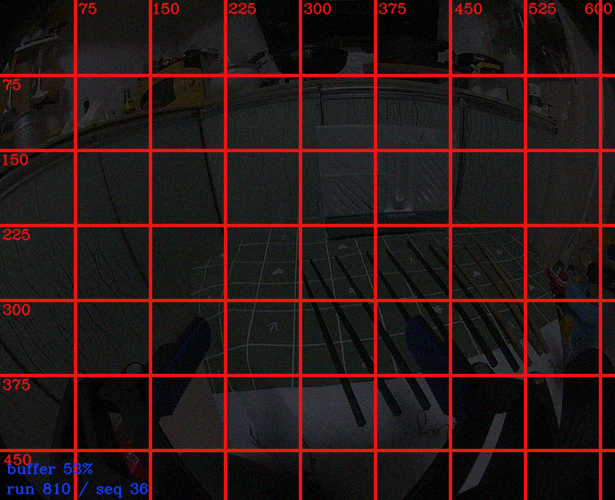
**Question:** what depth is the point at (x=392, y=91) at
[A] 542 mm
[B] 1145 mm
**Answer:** [A]

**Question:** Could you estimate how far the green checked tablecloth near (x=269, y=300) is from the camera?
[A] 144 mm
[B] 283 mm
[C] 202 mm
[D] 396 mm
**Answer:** [B]

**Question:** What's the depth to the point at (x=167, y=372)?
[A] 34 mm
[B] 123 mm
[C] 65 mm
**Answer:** [C]

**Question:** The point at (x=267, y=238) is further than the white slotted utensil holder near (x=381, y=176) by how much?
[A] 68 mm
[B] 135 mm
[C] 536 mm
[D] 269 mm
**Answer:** [A]

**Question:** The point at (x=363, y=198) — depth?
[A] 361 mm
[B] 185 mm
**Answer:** [A]

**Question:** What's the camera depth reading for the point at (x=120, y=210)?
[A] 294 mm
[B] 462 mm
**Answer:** [B]

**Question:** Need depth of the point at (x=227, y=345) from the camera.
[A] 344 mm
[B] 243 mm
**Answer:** [B]

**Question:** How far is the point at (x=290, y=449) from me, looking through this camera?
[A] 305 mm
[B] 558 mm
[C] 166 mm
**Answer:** [C]

